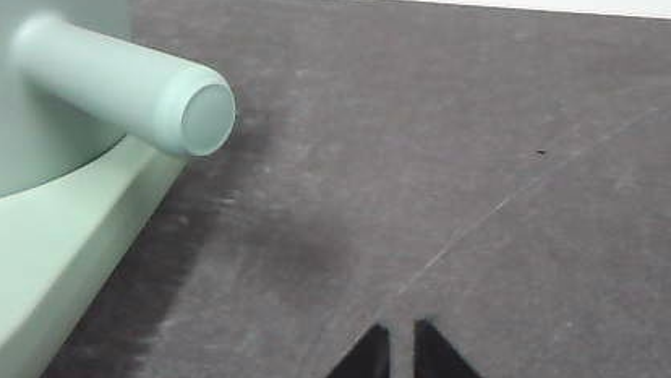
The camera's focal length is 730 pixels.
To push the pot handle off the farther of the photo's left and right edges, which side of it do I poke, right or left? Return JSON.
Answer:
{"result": "left"}
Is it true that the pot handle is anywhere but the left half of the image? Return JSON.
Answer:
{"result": "no"}
